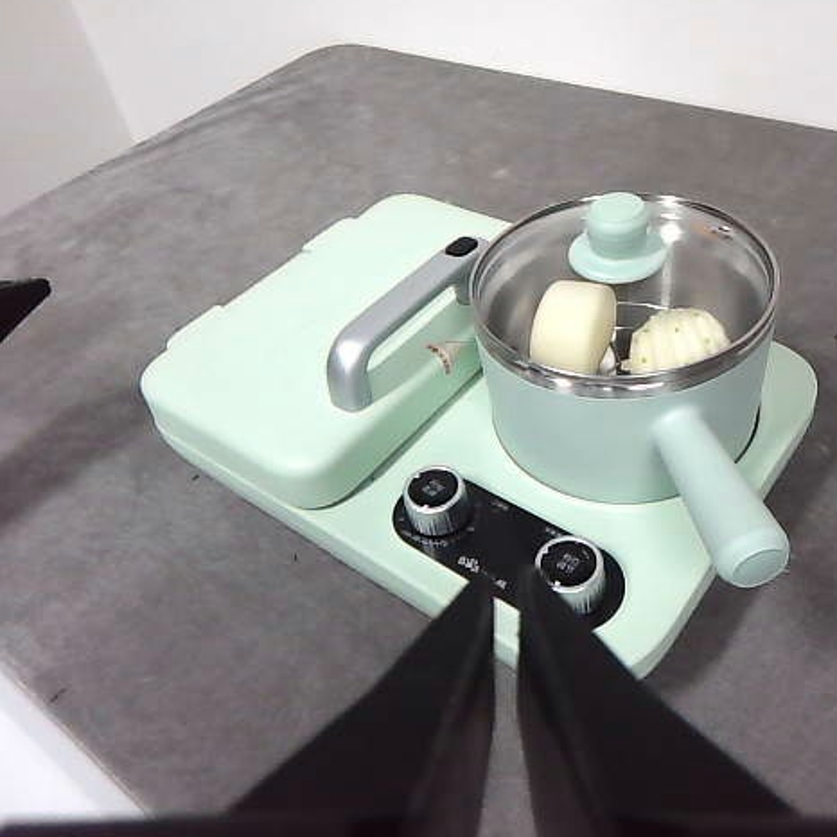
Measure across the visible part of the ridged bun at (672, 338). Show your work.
True span ≈ 4.8 cm
Opposite edges: (631, 348), (722, 327)
Apparent span = √((722 − 631)² + (348 − 327)²) = 93 px
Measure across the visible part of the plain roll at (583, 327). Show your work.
True span ≈ 4.5 cm
Opposite edges: (532, 319), (613, 333)
Apparent span = √((613 − 532)² + (333 − 319)²) = 82 px
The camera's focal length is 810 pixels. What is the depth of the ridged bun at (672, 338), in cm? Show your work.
Distance = focal length × true span / apparent span = 810 × 4.8 / 93 = 41.8 cm
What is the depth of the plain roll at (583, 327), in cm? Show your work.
Distance = focal length × true span / apparent span = 810 × 4.5 / 82 = 44.5 cm
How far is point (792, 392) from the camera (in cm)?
47.0
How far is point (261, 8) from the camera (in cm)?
117.8
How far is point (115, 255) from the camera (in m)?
0.775
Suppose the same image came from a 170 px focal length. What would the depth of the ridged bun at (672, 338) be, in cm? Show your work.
Distance = focal length × true span / apparent span = 170 × 4.8 / 93 = 8.8 cm
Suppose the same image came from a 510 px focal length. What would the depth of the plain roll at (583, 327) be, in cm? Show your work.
Distance = focal length × true span / apparent span = 510 × 4.5 / 82 = 28.0 cm
